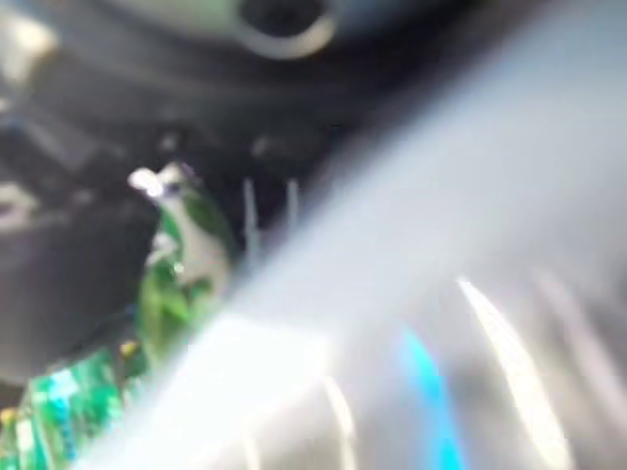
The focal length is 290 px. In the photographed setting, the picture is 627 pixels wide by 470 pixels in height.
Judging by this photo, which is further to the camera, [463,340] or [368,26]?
[463,340]

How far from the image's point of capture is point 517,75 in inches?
4.19

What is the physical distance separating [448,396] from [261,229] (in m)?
0.07

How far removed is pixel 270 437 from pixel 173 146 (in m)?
0.12

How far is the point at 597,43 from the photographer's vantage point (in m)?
0.07

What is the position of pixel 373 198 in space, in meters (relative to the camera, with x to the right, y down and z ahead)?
(0.012, -0.010, 0.060)

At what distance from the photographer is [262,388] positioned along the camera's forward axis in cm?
4.9

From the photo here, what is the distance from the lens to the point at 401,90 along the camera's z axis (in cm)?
6.5

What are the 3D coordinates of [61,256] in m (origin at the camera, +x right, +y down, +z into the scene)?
(-0.045, 0.002, 0.053)

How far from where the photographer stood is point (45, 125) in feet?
0.41

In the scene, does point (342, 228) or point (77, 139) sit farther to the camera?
point (77, 139)

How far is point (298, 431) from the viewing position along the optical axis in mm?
89

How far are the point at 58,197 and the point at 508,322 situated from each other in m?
0.10

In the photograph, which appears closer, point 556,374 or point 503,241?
point 503,241

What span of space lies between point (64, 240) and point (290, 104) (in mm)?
53

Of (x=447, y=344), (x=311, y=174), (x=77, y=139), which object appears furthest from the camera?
(x=77, y=139)

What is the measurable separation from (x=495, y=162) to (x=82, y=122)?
16.7 centimetres

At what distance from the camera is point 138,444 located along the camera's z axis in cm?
9.4

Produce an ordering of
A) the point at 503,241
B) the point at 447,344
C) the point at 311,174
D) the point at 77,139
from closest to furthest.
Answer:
the point at 503,241
the point at 311,174
the point at 447,344
the point at 77,139

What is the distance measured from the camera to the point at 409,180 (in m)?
0.11

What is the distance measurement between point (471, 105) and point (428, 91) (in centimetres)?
3.5

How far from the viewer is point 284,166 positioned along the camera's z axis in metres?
0.07

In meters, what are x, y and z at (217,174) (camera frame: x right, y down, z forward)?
(-0.023, -0.017, 0.071)
